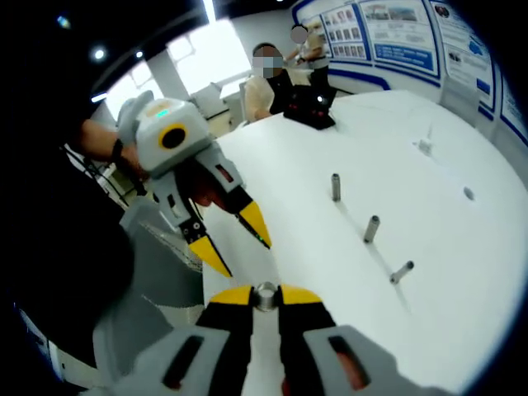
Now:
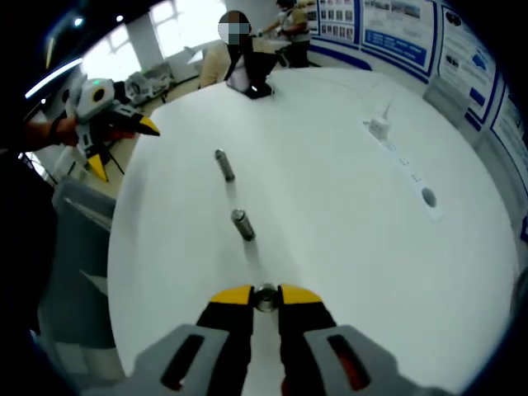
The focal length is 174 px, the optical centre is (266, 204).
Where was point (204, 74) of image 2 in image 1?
[247, 108]
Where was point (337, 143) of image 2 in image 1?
[402, 163]
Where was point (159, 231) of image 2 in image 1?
[277, 249]
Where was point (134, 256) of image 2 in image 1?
[247, 277]
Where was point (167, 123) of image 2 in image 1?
[239, 153]
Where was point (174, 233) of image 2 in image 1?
[296, 249]
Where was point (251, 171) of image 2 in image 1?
[350, 191]
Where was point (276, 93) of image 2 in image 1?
[338, 123]
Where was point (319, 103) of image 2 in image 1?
[376, 130]
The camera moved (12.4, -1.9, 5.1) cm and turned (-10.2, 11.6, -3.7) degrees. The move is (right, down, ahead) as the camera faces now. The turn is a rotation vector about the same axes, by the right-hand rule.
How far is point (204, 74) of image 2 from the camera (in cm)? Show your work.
Match in image 1: (247, 108)
Lens distortion: too large to triangulate
Estimated depth ≈ 73.4 cm
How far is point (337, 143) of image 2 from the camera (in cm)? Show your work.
Match in image 1: (402, 163)
Lens distortion: too large to triangulate
Estimated depth ≈ 28.6 cm
